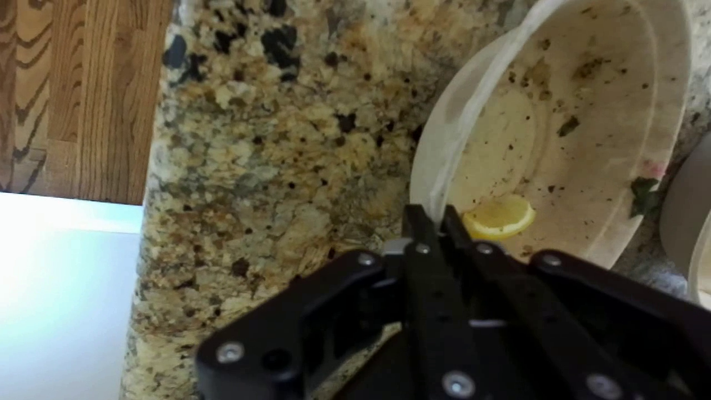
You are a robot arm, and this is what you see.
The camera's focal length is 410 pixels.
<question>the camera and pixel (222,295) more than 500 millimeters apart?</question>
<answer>no</answer>
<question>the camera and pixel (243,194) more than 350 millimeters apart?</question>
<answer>no</answer>
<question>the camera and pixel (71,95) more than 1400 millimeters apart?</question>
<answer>no</answer>
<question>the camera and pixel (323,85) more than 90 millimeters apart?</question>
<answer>yes</answer>
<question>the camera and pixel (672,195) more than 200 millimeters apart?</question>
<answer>yes</answer>
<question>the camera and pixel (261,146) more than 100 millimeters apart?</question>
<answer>yes</answer>
